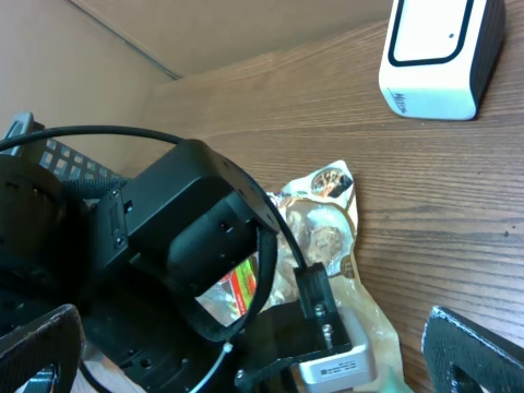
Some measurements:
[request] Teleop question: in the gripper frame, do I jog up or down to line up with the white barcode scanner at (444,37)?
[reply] up
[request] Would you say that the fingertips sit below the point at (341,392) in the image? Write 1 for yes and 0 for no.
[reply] 0
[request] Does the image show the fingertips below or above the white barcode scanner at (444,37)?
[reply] below
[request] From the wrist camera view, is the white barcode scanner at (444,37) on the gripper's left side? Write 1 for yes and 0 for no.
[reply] 0
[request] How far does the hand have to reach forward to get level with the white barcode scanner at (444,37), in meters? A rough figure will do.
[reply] 0.27 m
